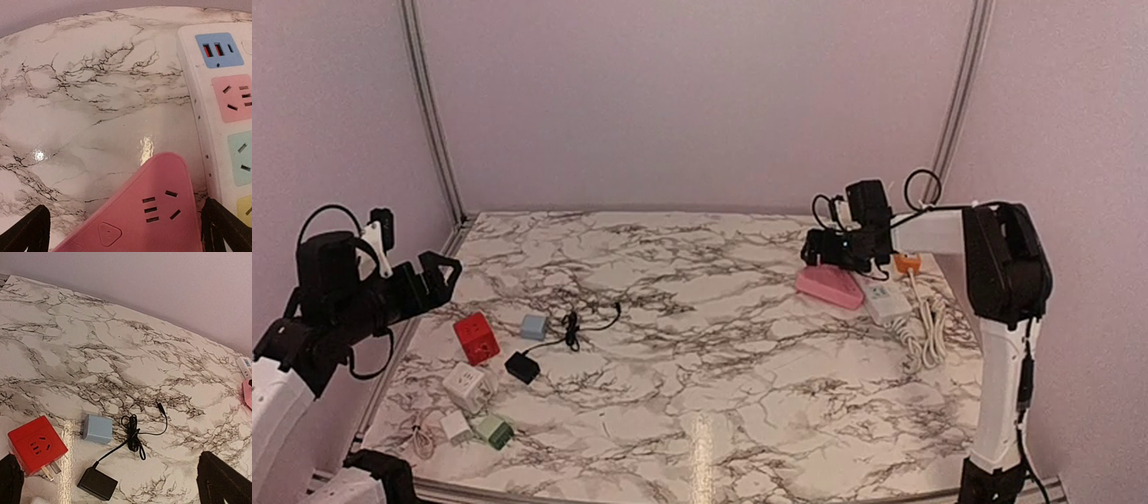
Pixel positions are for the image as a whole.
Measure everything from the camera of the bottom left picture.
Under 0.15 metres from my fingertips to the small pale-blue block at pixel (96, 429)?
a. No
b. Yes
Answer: a
